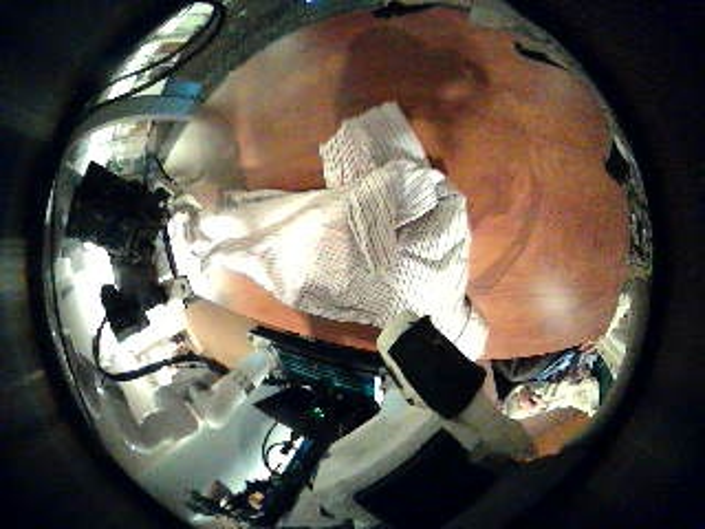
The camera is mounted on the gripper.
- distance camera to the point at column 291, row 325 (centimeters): 32
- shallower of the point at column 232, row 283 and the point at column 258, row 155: point at column 258, row 155
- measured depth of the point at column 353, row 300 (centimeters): 20
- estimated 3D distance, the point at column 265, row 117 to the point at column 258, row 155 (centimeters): 7
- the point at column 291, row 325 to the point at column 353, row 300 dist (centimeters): 19
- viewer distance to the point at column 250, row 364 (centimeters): 42
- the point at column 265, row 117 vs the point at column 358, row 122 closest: point at column 358, row 122
